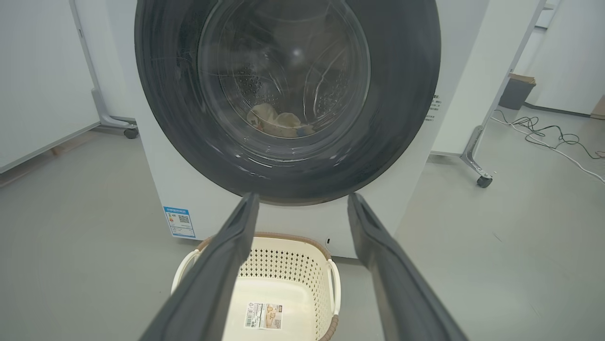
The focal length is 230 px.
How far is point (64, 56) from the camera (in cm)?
98.0
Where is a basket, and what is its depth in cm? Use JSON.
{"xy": [289, 278], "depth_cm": 57.5}
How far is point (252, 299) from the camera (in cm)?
54.2
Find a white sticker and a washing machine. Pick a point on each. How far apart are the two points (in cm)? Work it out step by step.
White sticker: pixel (263, 313), depth ≈ 51.6 cm
Washing machine: pixel (293, 100), depth ≈ 48.1 cm
Gap across the image ≈ 47.3 cm
Depth gap = 51.6 − 48.1 = 3.5 cm
Straight-line distance = √(gap across the image² + depth gap²) = √(47.3² + 3.5²) = 47.4 cm
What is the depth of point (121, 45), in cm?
37.4
